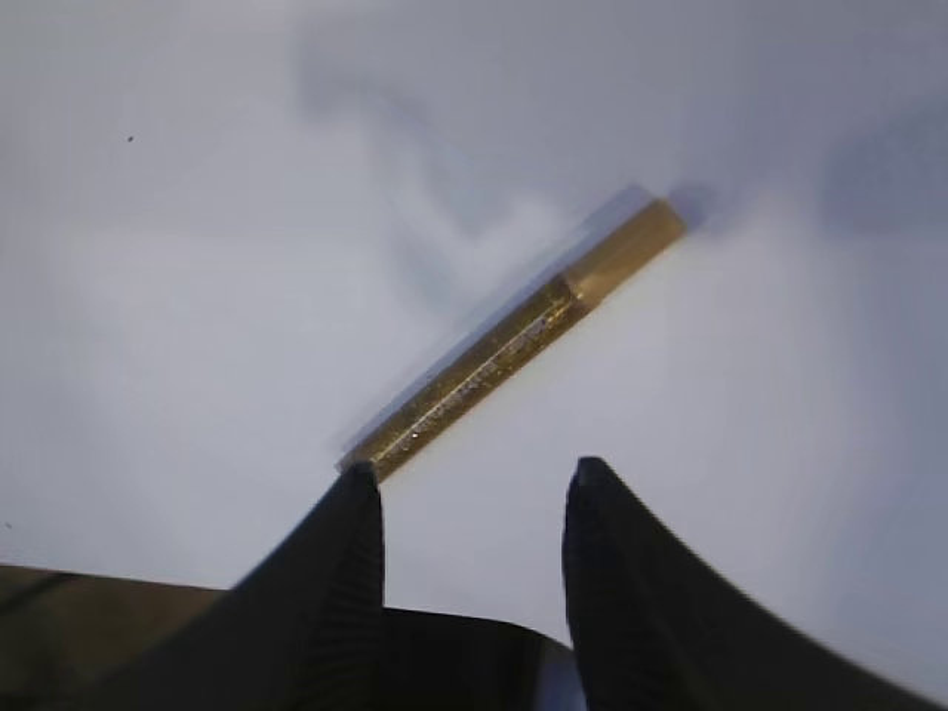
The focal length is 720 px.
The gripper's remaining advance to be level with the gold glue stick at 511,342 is 8.8 centimetres.
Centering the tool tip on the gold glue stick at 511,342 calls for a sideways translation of 1.4 centimetres right.
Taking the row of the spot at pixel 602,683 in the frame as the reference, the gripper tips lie above it.
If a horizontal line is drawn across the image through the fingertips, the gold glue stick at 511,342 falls above it.
